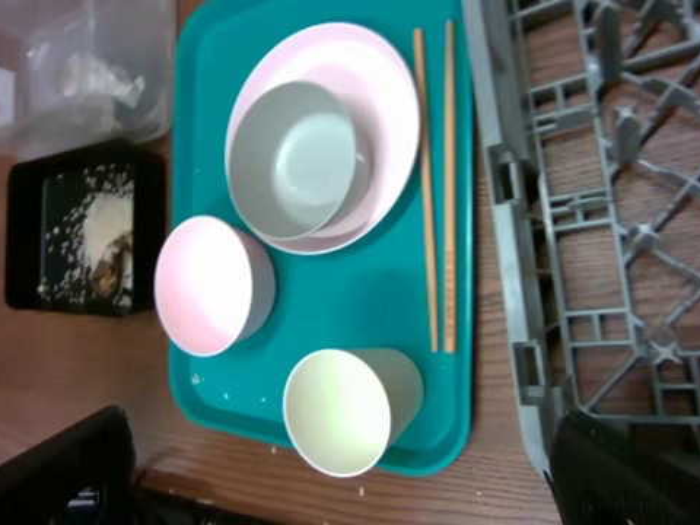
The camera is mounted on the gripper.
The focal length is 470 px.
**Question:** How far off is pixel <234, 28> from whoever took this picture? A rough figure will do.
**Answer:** Its depth is about 46 cm.

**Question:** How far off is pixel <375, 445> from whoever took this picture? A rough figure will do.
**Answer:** Its depth is about 28 cm.

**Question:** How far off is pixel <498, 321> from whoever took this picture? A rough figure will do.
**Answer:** Its depth is about 33 cm.

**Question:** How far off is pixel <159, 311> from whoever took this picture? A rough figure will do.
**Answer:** Its depth is about 42 cm.

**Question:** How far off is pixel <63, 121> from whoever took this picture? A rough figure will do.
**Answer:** Its depth is about 46 cm.

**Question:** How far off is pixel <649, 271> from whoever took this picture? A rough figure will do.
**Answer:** Its depth is about 28 cm.

